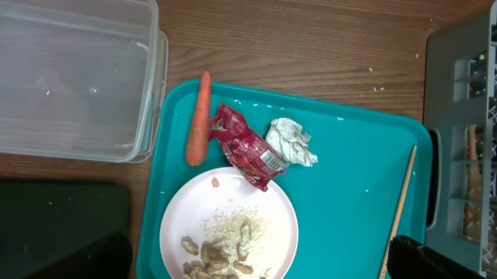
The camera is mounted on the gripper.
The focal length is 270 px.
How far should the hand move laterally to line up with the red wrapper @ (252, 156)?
Left: 1 cm

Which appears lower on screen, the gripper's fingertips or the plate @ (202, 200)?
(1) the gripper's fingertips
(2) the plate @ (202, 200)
(1)

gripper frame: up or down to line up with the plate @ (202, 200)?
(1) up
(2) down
(2)

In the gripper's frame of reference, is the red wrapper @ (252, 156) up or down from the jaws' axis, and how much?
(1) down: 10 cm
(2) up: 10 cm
(1)

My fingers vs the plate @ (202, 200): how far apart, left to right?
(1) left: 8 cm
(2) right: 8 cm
(1)

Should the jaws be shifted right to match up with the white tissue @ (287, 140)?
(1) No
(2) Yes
(2)

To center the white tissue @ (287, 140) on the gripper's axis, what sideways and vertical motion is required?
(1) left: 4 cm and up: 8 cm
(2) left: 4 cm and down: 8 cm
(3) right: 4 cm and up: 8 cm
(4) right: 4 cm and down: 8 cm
(4)

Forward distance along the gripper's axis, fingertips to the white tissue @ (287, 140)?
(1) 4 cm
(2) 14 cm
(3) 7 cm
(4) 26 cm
(4)

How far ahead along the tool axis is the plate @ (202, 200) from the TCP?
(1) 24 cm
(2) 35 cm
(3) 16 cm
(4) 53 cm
(1)

